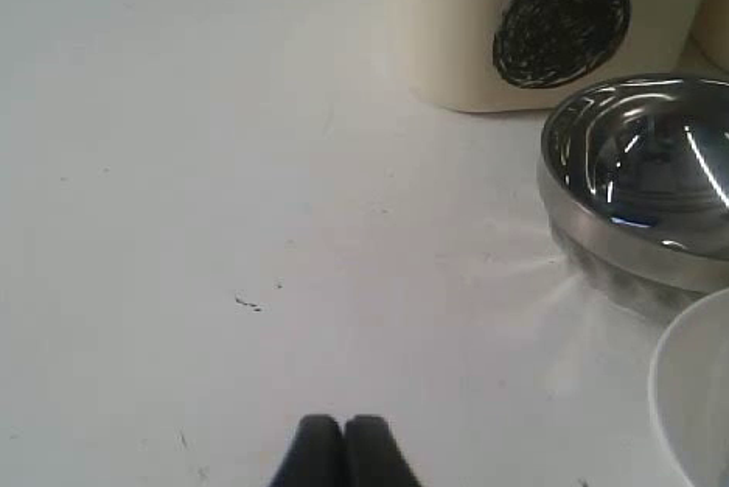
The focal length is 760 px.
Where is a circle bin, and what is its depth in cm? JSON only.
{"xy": [537, 22], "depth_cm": 34.9}
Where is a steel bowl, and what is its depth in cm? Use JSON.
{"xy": [684, 185], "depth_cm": 31.2}
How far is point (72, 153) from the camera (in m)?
0.38
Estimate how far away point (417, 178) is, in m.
0.36
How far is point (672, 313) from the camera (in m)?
0.28
